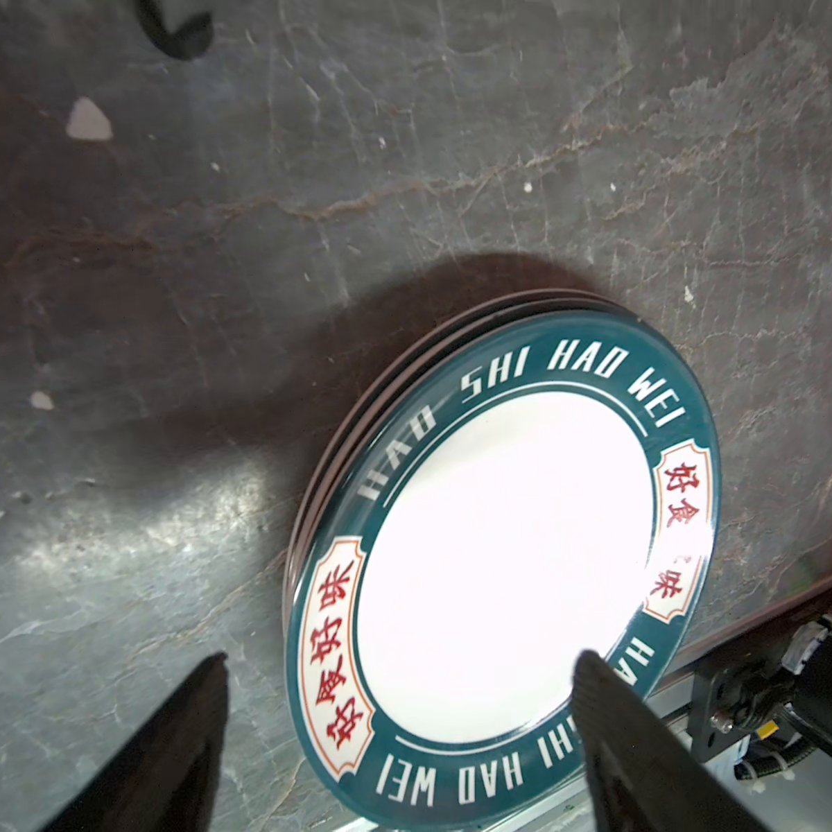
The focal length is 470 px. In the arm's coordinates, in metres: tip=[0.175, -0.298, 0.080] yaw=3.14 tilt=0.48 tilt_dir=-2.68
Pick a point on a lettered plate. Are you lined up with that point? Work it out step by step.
Lettered plate: at (514, 521)
Spot straight below the gripper: (339, 567)
Gap right in the picture: about 0.074 m
Gap up in the picture: about -0.011 m (as if seen from straight overhead; perspective puts the point's pixel above the landing spot)
Picture right, in the arm's axes = (cos(yaw), sin(yaw)) = (cos(3.14), sin(3.14)) = (-1.000, 0.002)
Picture up, in the arm's axes = (-sin(yaw), cos(yaw)) = (-0.002, -1.000)
Move = gap right * picture right + gap up * picture up = 0.074 * (-1.000, 0.002) + (-0.011) * (-0.002, -1.000) = (-0.074, 0.011) m
New position = tip + move = (0.175, -0.298) + (-0.074, 0.011) = (0.101, -0.287) m
Length of the move = sqrt((-0.074)^2 + 0.011^2) = 0.075 m
Lined up (within 0.02 m)? 0.075 >= 0.02, so no
